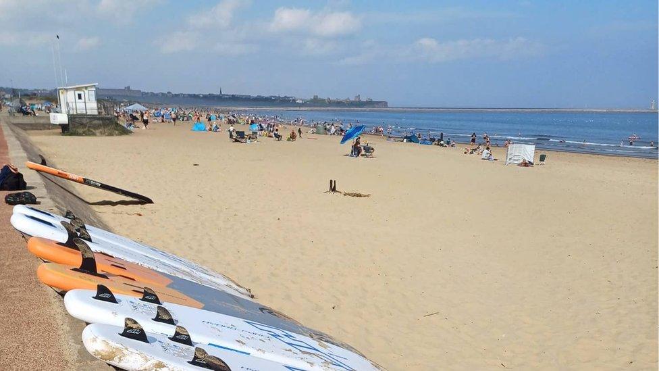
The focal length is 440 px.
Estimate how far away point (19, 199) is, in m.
5.324
